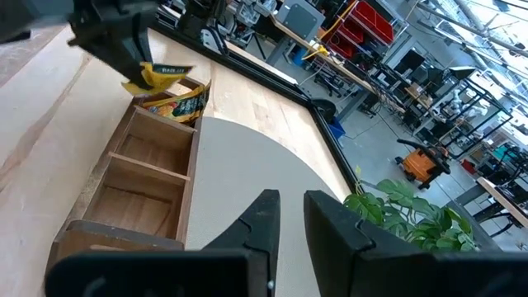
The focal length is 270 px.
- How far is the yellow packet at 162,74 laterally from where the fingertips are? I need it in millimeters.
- left 122 mm
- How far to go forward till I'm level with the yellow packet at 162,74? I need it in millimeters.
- 198 mm
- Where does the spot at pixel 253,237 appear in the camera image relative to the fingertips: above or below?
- below
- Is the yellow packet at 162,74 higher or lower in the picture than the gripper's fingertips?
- higher
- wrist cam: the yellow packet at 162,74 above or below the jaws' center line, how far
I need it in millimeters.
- up 32 mm
